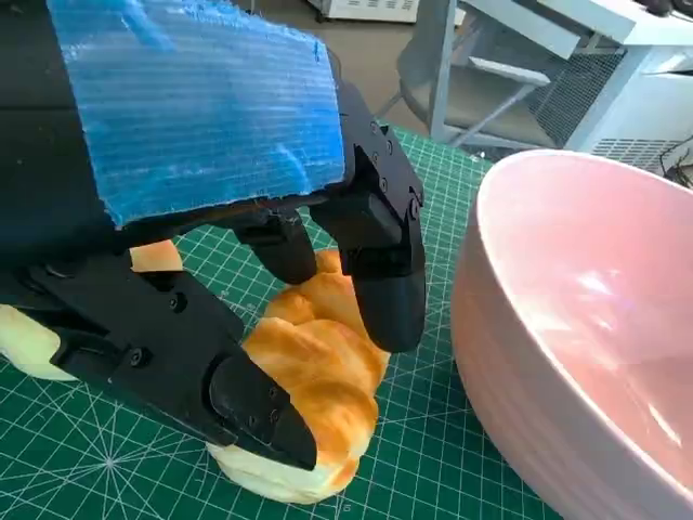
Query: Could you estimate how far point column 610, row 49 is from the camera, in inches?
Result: 44.8 in
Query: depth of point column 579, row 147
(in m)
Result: 1.428 m
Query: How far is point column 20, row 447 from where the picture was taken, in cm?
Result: 15.4 cm
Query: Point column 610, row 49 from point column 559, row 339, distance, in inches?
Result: 48.7 in
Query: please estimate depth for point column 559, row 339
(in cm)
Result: 24.9 cm
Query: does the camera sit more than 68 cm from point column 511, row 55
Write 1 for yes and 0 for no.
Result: 1
